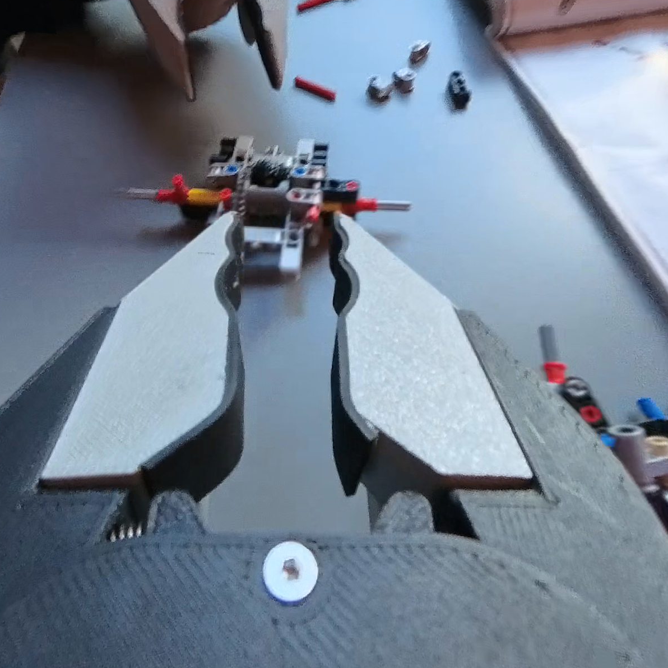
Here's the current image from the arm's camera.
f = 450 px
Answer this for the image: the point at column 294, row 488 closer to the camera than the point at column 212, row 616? No.
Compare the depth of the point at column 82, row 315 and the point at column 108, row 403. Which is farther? point at column 82, row 315
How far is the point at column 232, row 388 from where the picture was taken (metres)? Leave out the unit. 0.077
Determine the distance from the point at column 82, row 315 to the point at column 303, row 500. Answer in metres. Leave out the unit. 0.125
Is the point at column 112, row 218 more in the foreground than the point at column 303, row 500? No.
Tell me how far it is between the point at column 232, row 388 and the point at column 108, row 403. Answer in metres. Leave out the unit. 0.020
